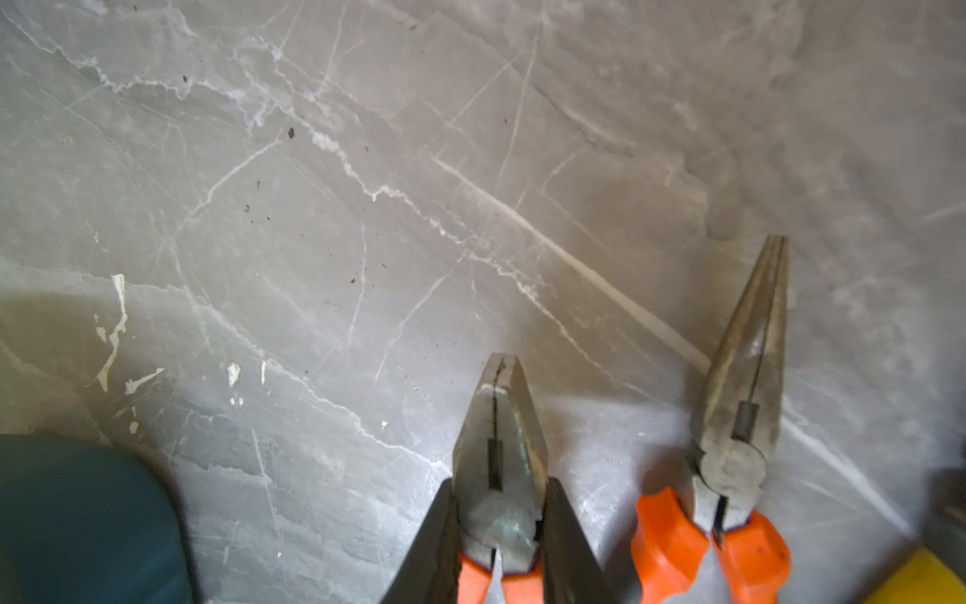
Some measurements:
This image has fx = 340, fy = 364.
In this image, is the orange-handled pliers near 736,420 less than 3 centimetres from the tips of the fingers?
no
